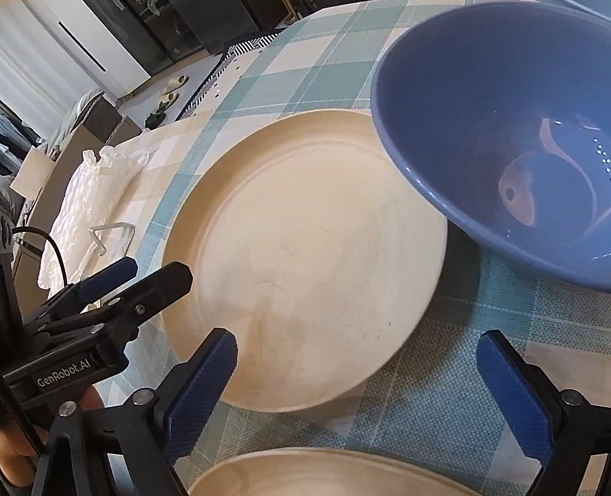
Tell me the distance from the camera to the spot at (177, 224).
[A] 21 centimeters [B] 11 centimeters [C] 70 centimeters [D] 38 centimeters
A
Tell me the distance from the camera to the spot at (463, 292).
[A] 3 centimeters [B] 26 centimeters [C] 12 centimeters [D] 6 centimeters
C
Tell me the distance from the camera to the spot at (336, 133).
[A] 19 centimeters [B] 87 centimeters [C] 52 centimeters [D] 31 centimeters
A
